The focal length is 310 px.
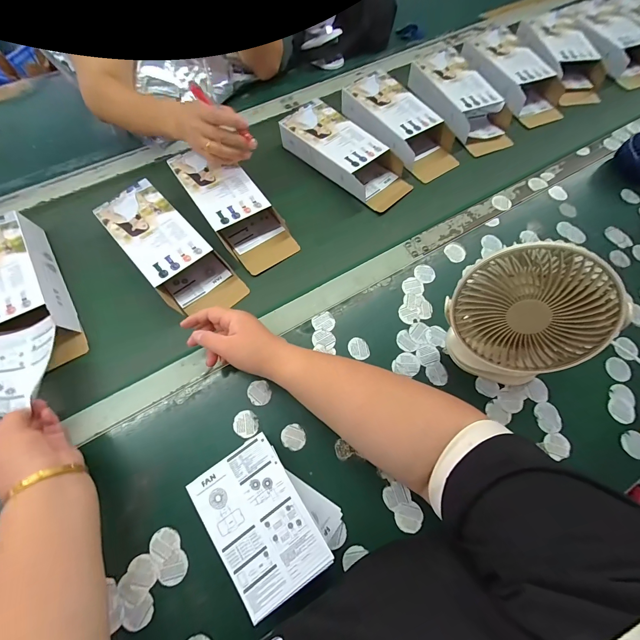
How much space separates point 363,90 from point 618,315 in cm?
54.3

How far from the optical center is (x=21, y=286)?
41.9 cm

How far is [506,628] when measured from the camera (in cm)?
18.9

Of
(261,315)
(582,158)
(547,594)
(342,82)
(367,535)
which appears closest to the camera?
(547,594)

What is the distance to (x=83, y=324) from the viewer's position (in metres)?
0.459

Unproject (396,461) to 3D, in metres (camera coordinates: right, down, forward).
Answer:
(0.085, 0.156, 0.341)

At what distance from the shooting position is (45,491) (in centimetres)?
29.0

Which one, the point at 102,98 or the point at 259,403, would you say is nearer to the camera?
the point at 259,403

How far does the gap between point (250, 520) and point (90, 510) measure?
0.161 meters

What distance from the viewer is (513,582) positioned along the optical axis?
7.86 inches

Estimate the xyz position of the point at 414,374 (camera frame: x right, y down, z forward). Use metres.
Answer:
(0.132, 0.076, 0.428)

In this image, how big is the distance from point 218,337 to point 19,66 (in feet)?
5.160

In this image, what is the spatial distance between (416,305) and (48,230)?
1.966 ft

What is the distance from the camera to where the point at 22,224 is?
45.7 centimetres

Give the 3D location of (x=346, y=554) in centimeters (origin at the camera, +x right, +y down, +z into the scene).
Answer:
(3.0, 26.9, 35.3)

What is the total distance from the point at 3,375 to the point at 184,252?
0.266 m

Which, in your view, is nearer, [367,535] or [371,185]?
[367,535]

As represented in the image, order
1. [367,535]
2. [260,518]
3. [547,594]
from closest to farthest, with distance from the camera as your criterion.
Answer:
1. [547,594]
2. [260,518]
3. [367,535]

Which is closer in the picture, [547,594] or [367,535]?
[547,594]

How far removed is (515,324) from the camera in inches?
13.95

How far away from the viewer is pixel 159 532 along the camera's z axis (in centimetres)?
35.6

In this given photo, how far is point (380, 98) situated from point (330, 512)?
2.204ft

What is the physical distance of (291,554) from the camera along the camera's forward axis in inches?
12.36
